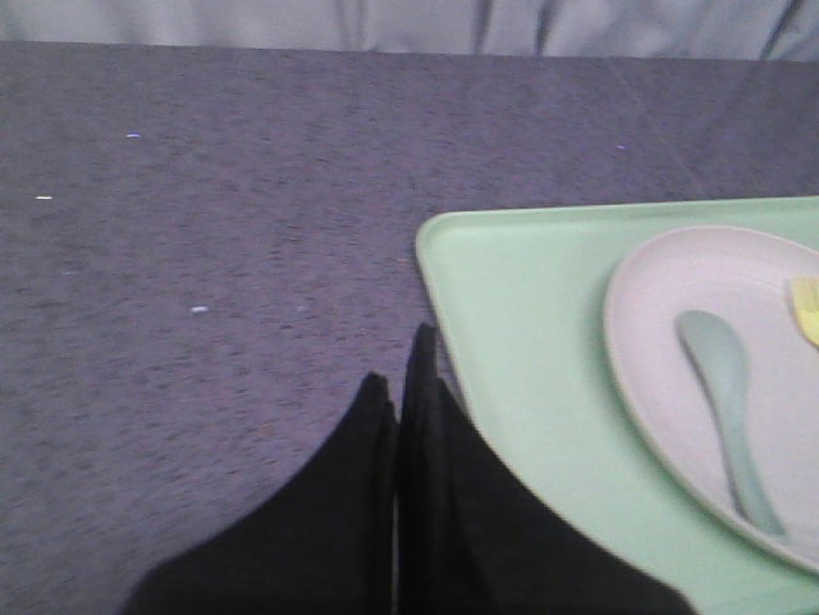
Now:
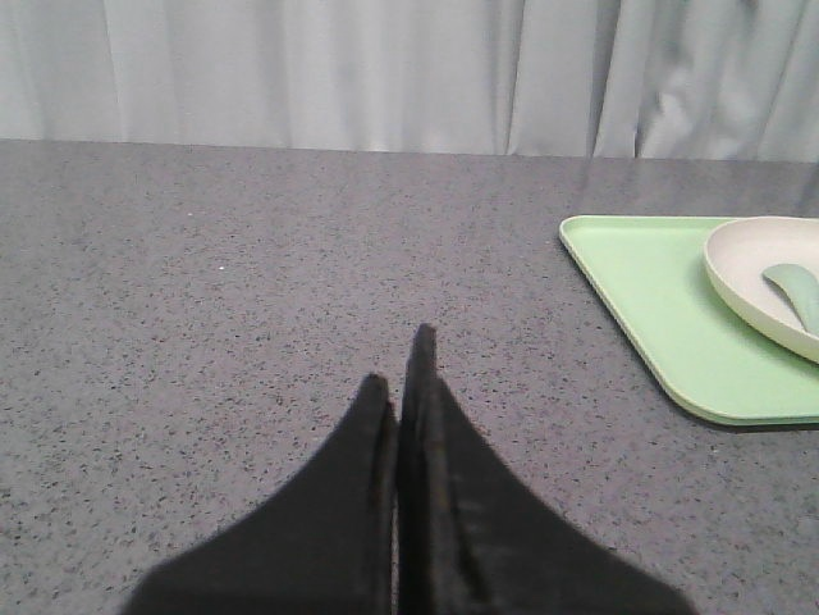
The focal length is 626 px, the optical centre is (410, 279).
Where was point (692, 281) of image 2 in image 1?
[583, 336]
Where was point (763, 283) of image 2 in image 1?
[672, 343]
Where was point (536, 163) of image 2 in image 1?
[401, 71]
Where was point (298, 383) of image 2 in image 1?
out of view
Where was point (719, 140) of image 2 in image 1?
[645, 32]
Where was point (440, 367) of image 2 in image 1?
hidden
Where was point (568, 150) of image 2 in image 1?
[447, 46]
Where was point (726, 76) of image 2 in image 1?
out of view
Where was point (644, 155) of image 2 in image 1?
[547, 53]
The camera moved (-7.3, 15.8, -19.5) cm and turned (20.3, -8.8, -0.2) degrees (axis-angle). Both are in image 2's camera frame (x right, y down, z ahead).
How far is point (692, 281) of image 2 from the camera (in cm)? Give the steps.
In image 1: (583, 336)
Lens distortion: small
Without the rotation = (583, 336) rotated by (-20.3, 8.8, 0.2) degrees = (718, 591)
Disparity in y = 591 - 281 = 310 px
Pixels from centre = 591 - 279 = 312 px
Depth = (focal length · move down - pixels from centre · move ahead) / disparity = (626 · 15.8 - 312 · (-19.5)) / 310 = (9890.8 - (-6084)) / 310 = 15974.8 / 310 = 51.5 cm
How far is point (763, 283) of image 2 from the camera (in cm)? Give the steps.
In image 1: (672, 343)
Lens distortion: small
Without the rotation = (672, 343) rotated by (-20.3, 8.8, 0.2) degrees = (833, 605)
Disparity in y = 605 - 283 = 322 px
Pixels from centre = 605 - 279 = 326 px
Depth = (focal length · move down - pixels from centre · move ahead) / disparity = (626 · 15.8 - 326 · (-19.5)) / 322 = (9890.8 - (-6357)) / 322 = 16247.8 / 322 = 50.5 cm
